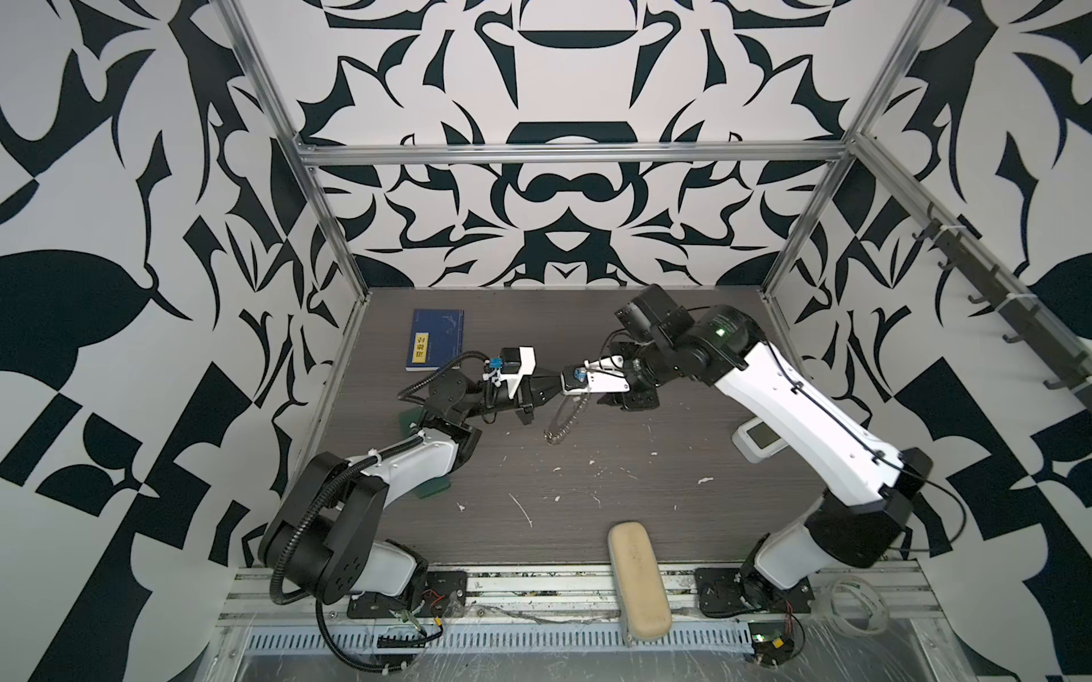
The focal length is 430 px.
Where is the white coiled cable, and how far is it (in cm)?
(880, 615), 70.5 cm
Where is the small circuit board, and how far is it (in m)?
(770, 640), 0.723 m
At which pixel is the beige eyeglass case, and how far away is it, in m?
(644, 609), 0.711 m
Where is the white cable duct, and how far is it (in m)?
(710, 636), 0.718 m
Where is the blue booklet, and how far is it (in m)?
(436, 339), 1.103 m
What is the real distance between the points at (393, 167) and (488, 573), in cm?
88.1
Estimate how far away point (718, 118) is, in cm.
91.1
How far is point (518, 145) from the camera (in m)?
0.944
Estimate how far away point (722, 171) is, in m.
1.005
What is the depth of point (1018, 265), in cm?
61.9
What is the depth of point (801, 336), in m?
1.161
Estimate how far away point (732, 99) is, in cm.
88.5
